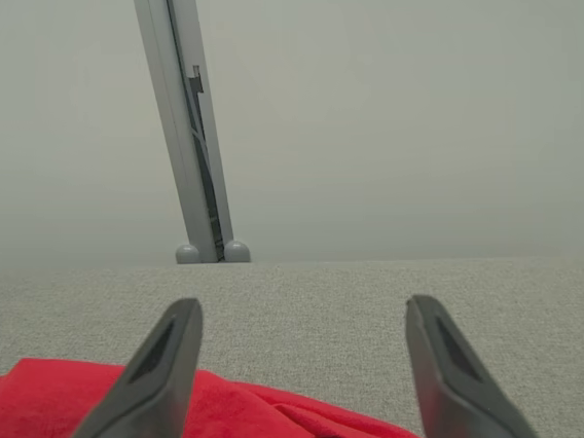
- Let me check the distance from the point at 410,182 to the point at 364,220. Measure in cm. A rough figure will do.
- 9 cm
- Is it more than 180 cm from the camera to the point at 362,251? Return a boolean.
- false
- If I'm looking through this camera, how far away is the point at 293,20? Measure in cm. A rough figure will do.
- 65 cm
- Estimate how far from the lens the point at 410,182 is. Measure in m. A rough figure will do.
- 0.72 m
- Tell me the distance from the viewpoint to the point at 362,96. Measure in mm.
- 674 mm
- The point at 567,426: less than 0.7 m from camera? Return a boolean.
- true
